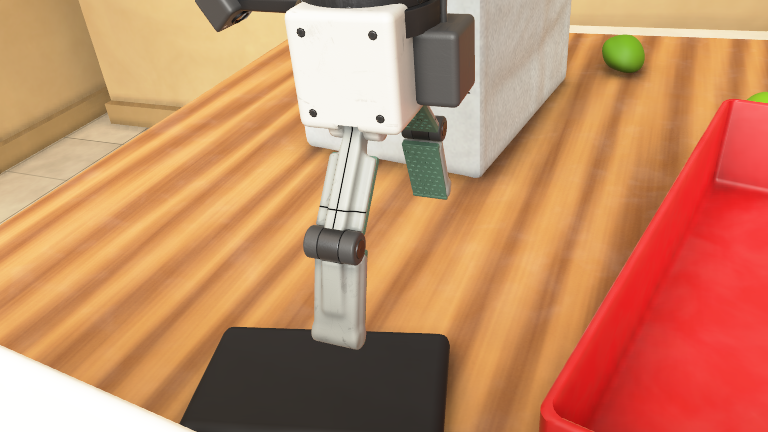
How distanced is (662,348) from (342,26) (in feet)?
1.055

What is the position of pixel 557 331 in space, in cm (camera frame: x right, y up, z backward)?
(12.8, -8.5, -47.7)

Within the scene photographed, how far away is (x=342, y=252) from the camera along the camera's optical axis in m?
0.295

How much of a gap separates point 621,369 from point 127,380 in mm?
348

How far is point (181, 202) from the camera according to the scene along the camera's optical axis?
2.248ft

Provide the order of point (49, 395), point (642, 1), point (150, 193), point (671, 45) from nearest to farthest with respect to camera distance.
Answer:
1. point (49, 395)
2. point (150, 193)
3. point (671, 45)
4. point (642, 1)

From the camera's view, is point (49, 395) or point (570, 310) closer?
point (49, 395)

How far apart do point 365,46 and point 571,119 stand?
21.95 inches

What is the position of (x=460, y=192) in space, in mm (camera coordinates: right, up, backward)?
(78, 24, -656)

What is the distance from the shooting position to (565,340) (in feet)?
1.538

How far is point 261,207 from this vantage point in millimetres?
663

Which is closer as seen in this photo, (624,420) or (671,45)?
(624,420)

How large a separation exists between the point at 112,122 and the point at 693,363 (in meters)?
2.753

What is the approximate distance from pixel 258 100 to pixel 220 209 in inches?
11.52

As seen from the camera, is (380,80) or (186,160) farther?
(186,160)

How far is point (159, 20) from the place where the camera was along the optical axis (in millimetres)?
2437

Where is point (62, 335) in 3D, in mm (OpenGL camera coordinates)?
(-258, -96, -519)

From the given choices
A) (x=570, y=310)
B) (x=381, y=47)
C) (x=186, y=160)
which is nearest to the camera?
(x=381, y=47)

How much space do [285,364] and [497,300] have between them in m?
0.174

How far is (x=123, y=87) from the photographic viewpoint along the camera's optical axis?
2691 millimetres

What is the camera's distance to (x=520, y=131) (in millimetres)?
763

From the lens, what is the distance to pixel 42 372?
0.648ft

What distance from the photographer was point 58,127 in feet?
8.725
